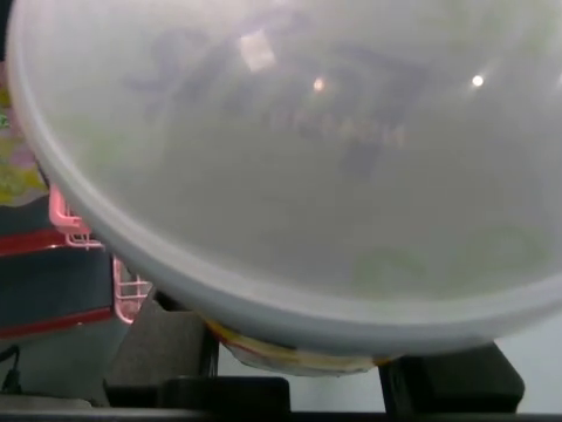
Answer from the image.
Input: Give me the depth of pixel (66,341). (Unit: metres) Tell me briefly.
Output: About 1.047 m.
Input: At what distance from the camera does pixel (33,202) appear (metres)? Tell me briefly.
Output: About 0.685 m from the camera.
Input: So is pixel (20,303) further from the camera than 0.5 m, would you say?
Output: yes
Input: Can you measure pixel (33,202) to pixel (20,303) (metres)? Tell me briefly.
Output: My estimate is 0.445 m.
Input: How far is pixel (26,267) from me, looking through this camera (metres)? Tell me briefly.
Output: Somewhere near 0.997 m.
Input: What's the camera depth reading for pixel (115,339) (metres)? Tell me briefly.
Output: The depth is 1.078 m.
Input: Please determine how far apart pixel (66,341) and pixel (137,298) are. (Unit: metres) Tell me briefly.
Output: That's roughly 0.267 m.
